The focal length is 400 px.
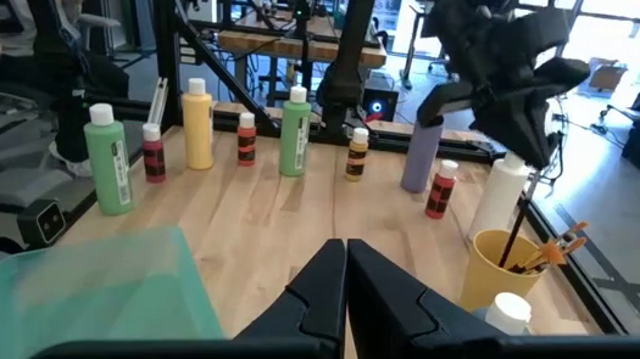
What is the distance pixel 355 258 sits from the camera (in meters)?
0.091

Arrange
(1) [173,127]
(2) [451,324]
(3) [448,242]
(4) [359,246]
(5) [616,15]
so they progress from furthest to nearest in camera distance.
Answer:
(5) [616,15], (1) [173,127], (3) [448,242], (4) [359,246], (2) [451,324]

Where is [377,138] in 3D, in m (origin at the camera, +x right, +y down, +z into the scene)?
(0.131, -0.094, 0.917)

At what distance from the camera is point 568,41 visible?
0.355m

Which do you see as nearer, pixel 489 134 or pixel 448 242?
pixel 489 134

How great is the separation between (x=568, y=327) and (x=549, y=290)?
0.067 meters

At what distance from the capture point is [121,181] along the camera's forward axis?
57.1 cm

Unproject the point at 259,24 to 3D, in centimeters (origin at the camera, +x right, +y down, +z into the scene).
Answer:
(-31.2, -79.0, 204.9)

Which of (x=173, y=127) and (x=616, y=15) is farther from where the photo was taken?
(x=616, y=15)

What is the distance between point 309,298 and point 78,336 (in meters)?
0.441

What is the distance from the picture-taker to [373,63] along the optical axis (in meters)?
1.596

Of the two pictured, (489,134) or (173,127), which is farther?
(173,127)

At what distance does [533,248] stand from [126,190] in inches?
21.77

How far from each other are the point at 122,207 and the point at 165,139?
0.896 ft

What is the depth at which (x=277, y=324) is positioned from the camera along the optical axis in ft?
0.201

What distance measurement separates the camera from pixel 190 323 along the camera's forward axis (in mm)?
434

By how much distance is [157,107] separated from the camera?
815 millimetres

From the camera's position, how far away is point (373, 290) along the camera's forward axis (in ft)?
0.249

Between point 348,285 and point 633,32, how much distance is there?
5.121 meters

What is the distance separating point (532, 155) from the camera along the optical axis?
1.248 feet

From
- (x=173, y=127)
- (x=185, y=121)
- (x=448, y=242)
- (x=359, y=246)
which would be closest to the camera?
(x=359, y=246)

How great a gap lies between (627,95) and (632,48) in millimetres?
539

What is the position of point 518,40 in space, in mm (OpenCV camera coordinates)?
(178, -125, 361)
